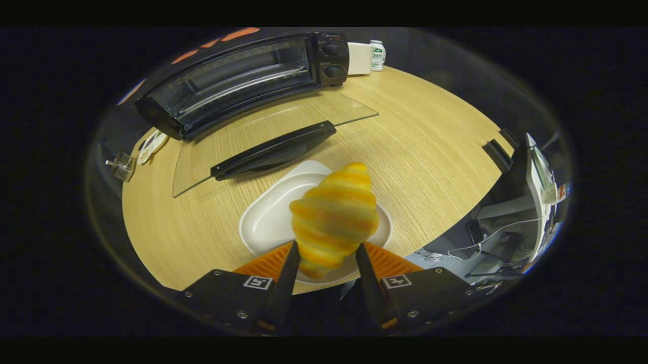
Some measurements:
What's the distance to the spot at pixel (339, 96) from the camera position? Give it in centimetres. Return JSON. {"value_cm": 26.1}
How far is the spot at pixel (257, 153) from me, looking through this camera? Give it in centimetres. Return JSON. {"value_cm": 16.2}
At what distance from the camera does the spot at pixel (371, 104) appear? Give it in centimetres. Return JSON. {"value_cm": 24.8}
How far is the spot at pixel (196, 257) from me, looking through this camera? Give it in centimetres. Return JSON. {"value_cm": 15.8}
Quick one: depth of the spot at pixel (319, 91)? Give it in centimetres. Return JSON. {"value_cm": 27.3}
The spot at pixel (232, 213) — depth? Give it in centimetres. Return JSON. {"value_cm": 18.1}
Can you tell how far the spot at pixel (274, 291) is from the camera? Give it in centimetres. Return JSON. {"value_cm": 6.7}
Estimate, in the real 3D scene, the distance from the spot at pixel (319, 91) to the spot at pixel (339, 96). Give it in centimetres. Return JSON. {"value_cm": 4.6}
